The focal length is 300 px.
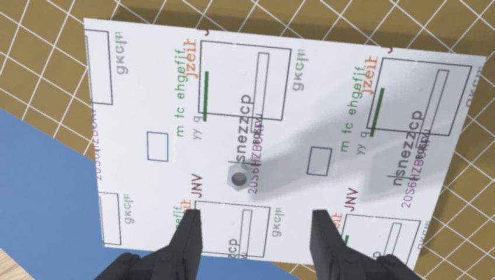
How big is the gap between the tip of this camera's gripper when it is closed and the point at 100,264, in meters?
0.127

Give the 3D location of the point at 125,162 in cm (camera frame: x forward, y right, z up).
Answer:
(16.5, -6.8, -1.3)

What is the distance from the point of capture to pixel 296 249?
7.18 inches

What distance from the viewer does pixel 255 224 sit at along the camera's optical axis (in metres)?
0.177

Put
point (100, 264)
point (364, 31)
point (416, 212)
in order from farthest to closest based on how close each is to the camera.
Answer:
point (100, 264) → point (416, 212) → point (364, 31)

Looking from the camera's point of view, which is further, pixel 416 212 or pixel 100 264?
pixel 100 264

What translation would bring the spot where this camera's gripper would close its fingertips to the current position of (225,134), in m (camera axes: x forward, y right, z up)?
(0.011, -0.016, 0.047)

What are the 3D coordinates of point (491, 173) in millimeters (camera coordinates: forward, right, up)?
(176, 145, -20)

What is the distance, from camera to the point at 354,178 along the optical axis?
6.53 inches

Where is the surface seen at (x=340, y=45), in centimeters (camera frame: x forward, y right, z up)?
(14.3, 4.5, 4.5)

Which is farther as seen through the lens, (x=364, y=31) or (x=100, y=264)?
(x=100, y=264)

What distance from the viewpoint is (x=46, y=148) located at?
17.7 cm

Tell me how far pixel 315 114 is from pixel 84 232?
6.58 inches

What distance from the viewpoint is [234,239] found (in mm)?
181

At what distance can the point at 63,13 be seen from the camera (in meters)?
0.152

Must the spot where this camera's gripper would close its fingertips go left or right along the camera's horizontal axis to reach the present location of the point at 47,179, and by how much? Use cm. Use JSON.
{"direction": "left", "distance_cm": 12.9}

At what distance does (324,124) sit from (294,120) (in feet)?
0.052

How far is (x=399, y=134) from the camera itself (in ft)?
0.515

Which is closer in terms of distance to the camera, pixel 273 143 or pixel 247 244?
pixel 273 143

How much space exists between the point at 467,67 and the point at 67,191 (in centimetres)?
23.5

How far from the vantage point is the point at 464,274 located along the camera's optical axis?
0.658 feet

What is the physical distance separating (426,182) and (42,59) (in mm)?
221

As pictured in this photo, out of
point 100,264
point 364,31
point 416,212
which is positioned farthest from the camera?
point 100,264

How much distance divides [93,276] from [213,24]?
0.619ft

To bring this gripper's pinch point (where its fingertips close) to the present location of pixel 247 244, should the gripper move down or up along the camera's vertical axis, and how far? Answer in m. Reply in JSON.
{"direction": "down", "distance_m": 0.019}

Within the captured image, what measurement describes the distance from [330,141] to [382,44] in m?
0.056

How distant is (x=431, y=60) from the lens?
144mm
